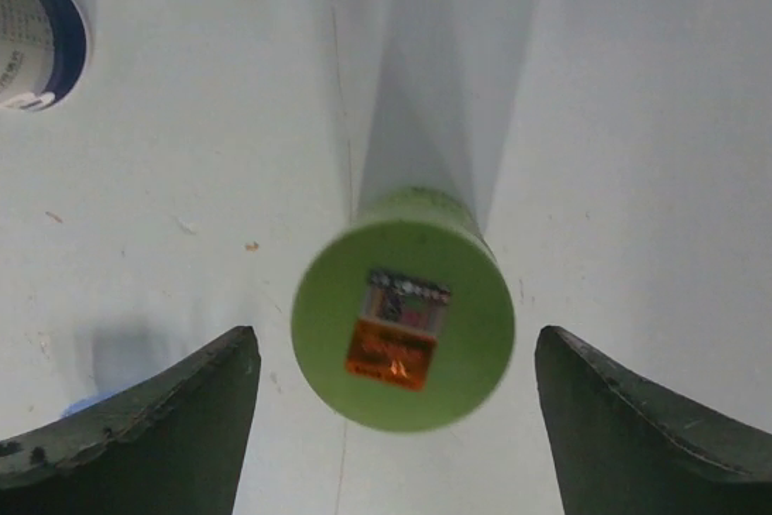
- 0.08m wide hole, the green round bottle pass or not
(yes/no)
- Yes.
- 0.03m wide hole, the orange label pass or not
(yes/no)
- Yes.
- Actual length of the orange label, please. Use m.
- 0.018m.
